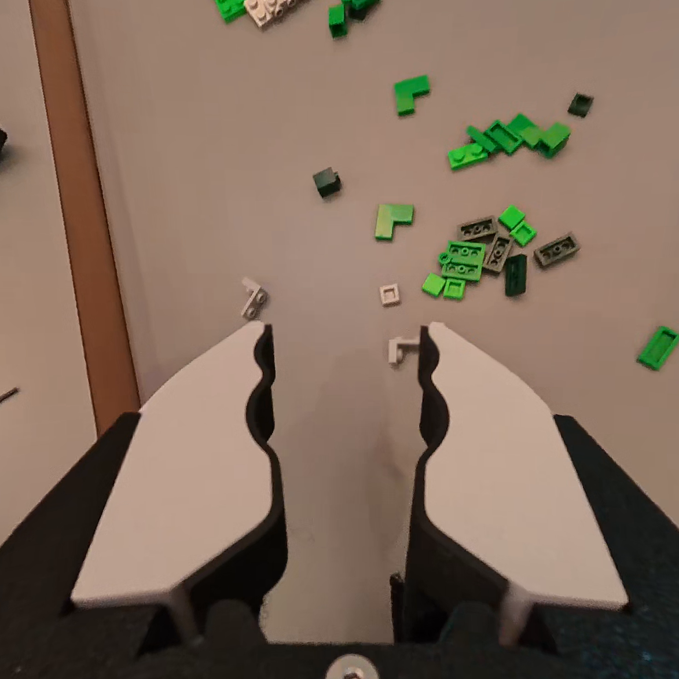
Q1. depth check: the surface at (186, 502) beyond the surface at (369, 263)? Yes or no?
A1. No.

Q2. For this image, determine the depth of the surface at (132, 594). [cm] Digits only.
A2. 6.1

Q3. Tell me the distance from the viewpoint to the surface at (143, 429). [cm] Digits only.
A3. 8.9

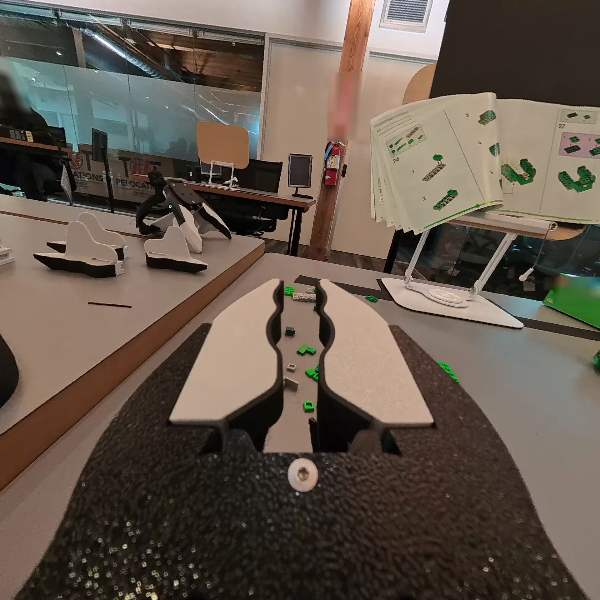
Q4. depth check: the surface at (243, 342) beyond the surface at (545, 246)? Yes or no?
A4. No.

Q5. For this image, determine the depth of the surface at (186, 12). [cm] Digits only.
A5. 299.1

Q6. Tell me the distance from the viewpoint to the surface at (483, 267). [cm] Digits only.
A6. 273.3

